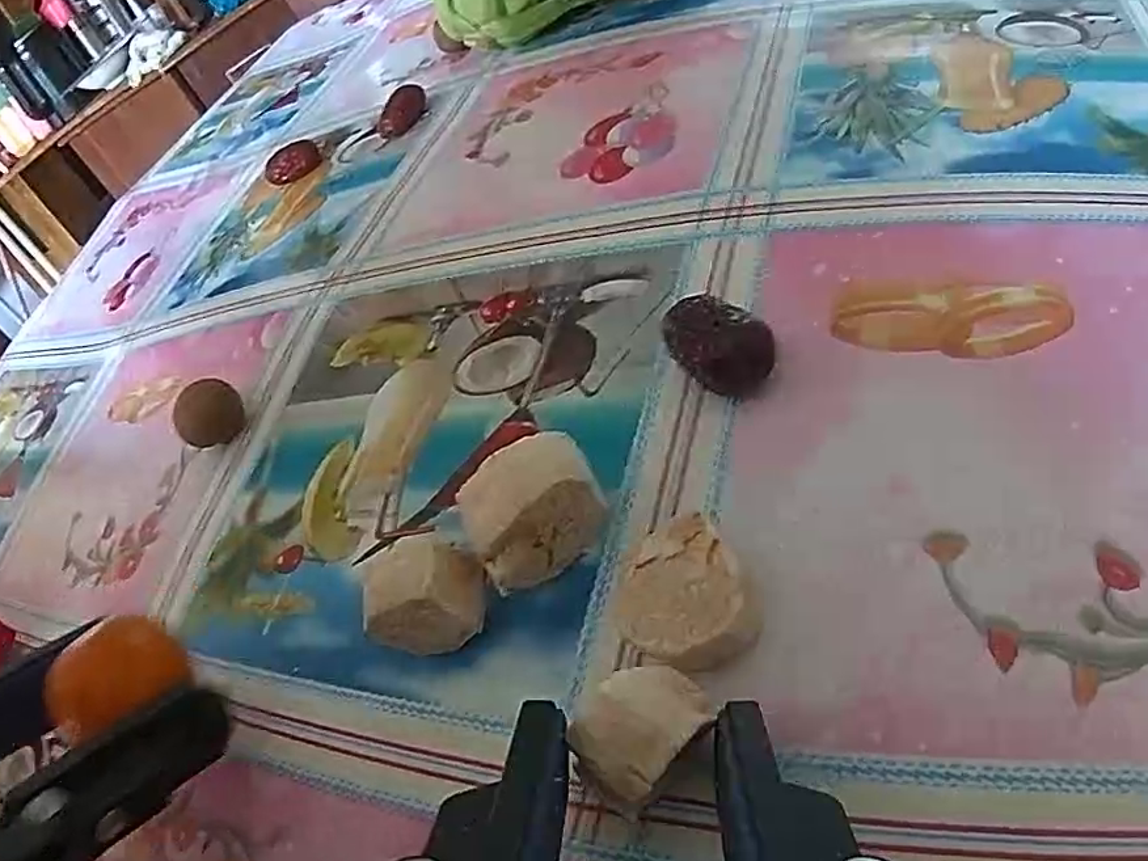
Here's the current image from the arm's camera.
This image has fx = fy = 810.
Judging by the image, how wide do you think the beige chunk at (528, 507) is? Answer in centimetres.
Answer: Maybe 2.6 centimetres.
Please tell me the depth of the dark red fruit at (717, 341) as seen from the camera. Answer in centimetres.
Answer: The dark red fruit at (717, 341) sits about 15.9 centimetres away.
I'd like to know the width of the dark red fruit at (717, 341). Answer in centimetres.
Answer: Best guess: 1.7 centimetres.
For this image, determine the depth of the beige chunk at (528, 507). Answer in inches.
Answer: It's roughly 5.7 inches from the lens.
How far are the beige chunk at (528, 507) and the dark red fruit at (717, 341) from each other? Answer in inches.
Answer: Around 2.0 inches, point to point.
